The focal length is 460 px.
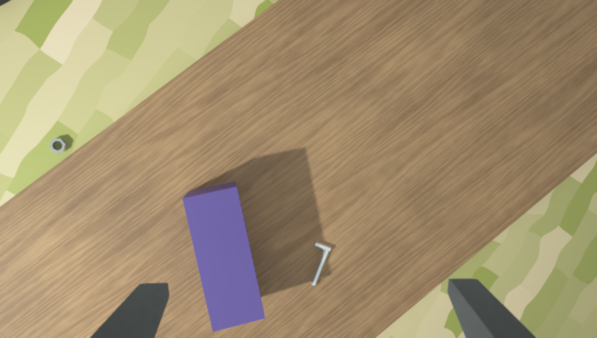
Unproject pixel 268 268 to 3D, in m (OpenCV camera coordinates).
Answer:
(-0.023, 0.078, 0.364)

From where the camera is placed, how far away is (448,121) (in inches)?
14.91

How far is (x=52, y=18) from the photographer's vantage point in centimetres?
33.2

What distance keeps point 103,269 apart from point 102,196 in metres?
0.054

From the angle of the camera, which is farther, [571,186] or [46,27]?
[571,186]

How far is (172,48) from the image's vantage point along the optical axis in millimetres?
346

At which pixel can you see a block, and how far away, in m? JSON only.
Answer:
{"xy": [223, 255], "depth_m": 0.314}

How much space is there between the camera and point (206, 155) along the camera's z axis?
352 millimetres

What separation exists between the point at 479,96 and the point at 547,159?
8.2 centimetres

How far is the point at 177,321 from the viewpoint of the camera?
356mm

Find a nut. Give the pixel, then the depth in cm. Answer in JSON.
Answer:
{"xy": [55, 148], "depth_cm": 33.5}

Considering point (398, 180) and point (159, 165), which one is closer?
point (159, 165)

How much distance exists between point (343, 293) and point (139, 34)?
0.253 metres

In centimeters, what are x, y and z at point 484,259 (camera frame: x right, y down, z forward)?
(15.7, 7.6, 39.2)

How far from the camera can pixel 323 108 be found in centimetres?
36.3

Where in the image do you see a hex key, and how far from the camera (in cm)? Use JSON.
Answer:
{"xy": [321, 262], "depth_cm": 36.6}

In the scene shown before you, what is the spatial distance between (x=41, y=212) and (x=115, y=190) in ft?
0.178

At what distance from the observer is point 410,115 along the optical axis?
37.3cm

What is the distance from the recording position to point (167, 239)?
35.1cm
